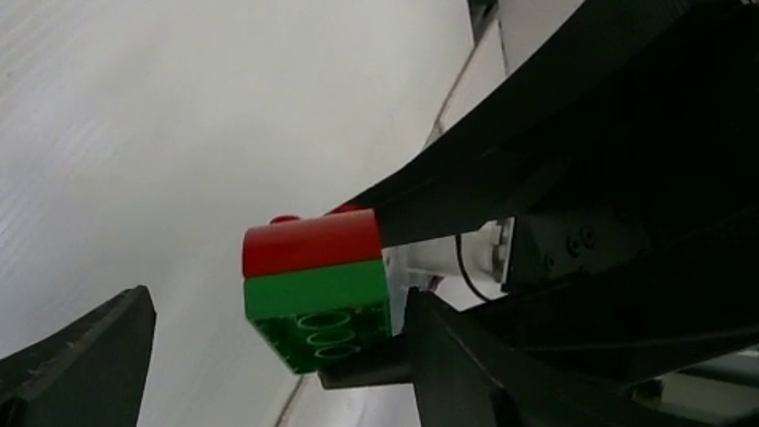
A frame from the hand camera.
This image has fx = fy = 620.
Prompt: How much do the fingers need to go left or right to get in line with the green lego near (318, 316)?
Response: right: 0.010 metres

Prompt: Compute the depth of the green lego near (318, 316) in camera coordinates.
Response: roughly 0.143 metres

